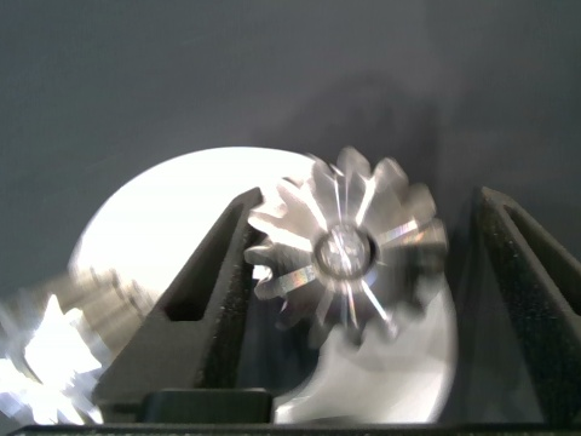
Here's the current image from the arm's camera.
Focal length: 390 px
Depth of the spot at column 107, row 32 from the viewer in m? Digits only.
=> 0.126
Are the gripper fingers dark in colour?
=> Yes, they are.
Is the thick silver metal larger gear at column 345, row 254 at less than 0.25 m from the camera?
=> yep
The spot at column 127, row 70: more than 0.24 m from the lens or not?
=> nope
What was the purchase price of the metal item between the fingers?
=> The price cannot be determined from the photo.
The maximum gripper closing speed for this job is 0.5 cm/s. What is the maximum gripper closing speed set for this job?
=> The maximum gripper closing speed is 0.5 cm/s.
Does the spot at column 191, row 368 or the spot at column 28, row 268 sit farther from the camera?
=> spot at column 28, row 268
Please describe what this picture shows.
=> The picture shows a shiny metal gear between two dark gripper fingers, with a white curved object behind it, another blurry toothed metal part at the lower left, and a dark grey background.
